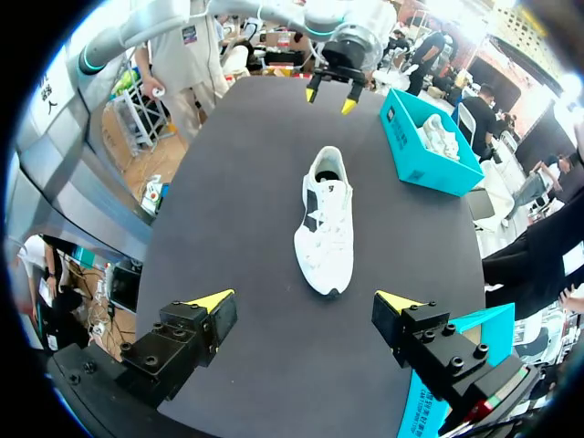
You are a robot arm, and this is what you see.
Distance of the point at (348, 208) from the lens, in meters? Roughly is fine.
0.36
Which would the camera see as farther away: the point at (384, 267) or the point at (304, 139)?
point at (304, 139)
If I'm looking through this camera, how far away is the point at (449, 293), in meters? Roughly is fine.
0.38
